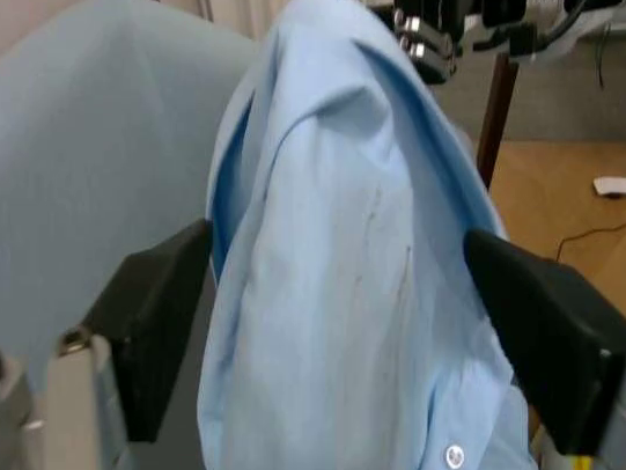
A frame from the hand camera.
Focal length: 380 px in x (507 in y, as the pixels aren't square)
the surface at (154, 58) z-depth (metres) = 0.649
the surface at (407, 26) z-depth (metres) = 0.254
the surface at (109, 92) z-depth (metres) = 0.588
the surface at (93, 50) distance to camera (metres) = 0.573
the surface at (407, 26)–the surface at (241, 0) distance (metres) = 0.968
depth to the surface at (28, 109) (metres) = 0.470
